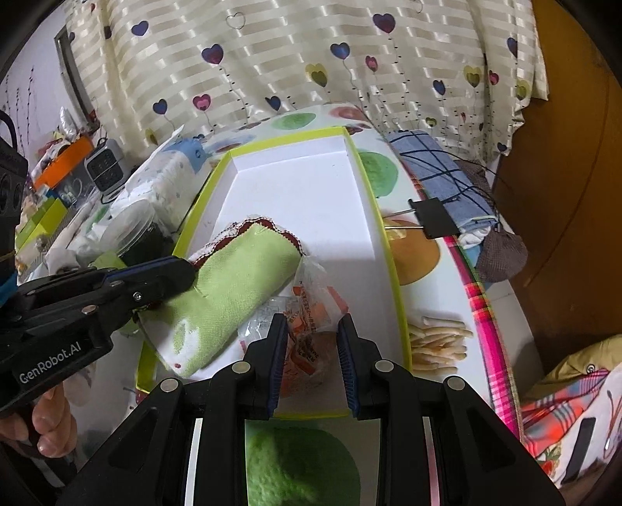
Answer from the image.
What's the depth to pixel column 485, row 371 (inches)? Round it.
Approximately 4in.

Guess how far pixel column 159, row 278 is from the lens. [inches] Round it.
Approximately 4in.

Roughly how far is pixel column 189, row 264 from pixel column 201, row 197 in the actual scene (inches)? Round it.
Approximately 5in.

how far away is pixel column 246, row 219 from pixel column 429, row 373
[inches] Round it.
Approximately 6in.

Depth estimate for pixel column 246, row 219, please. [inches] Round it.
Approximately 6in.

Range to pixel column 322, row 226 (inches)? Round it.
Approximately 8in.

